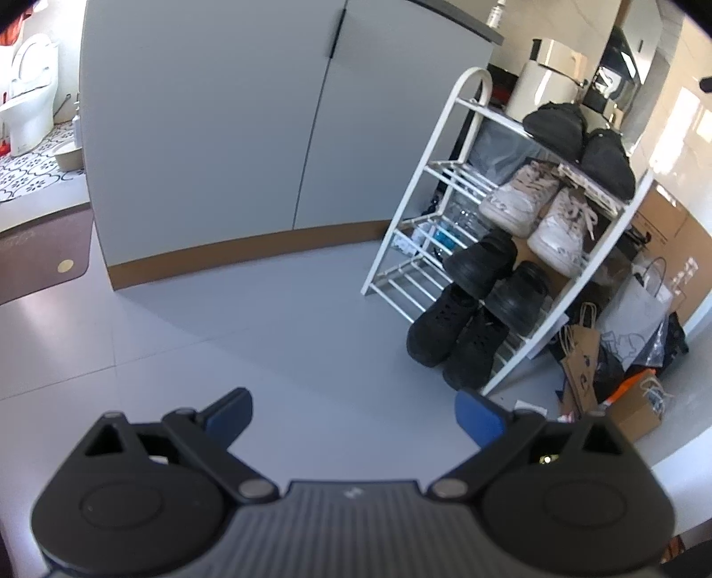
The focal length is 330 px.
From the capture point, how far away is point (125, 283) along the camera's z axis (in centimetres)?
68.1

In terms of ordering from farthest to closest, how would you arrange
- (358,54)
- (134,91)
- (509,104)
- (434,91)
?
(509,104)
(434,91)
(358,54)
(134,91)

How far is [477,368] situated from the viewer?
2.251 feet

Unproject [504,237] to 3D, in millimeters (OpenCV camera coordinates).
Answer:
(333, -166, 653)

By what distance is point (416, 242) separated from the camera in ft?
3.572

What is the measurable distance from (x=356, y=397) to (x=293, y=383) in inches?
5.36

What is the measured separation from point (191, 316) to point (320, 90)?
584 mm

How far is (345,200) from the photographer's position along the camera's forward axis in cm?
87.4

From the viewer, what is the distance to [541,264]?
724 mm

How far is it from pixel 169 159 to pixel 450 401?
0.810 meters

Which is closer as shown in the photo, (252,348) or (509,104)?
(252,348)

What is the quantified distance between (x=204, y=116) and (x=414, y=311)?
70.8cm

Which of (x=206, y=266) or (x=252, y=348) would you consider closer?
(x=252, y=348)

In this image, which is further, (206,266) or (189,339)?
(206,266)

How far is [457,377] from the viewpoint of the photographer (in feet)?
2.207

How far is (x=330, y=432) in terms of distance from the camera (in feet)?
2.006

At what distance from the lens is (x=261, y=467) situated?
1.731 ft

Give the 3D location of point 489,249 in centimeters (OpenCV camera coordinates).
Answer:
(29.5, -13.8, 65.6)

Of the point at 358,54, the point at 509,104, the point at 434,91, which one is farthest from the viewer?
the point at 509,104

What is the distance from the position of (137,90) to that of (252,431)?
670 millimetres

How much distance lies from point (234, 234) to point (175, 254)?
0.159 metres

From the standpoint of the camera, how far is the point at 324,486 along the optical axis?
0.061m

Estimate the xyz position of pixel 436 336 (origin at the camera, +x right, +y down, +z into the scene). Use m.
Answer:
(0.185, 0.052, 0.714)
